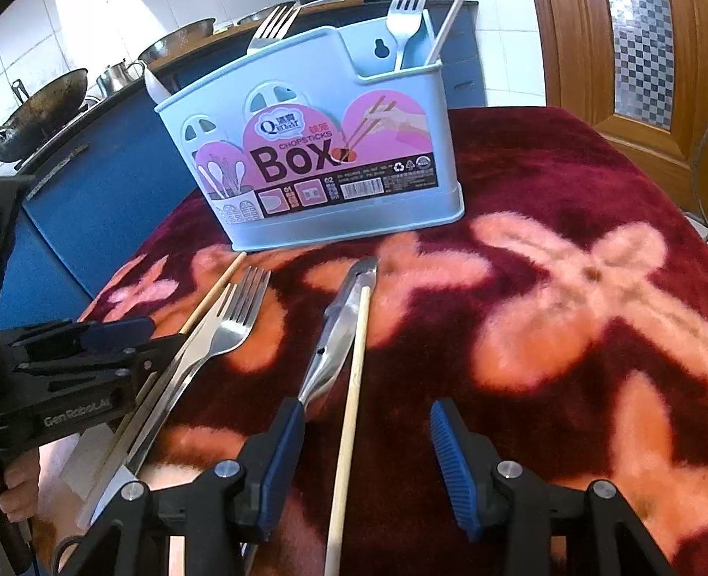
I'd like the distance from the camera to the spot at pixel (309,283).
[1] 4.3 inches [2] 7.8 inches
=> 2
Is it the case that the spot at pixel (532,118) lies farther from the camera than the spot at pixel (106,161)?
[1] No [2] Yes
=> 1
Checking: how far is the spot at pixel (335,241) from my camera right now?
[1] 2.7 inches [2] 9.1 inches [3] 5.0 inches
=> 2
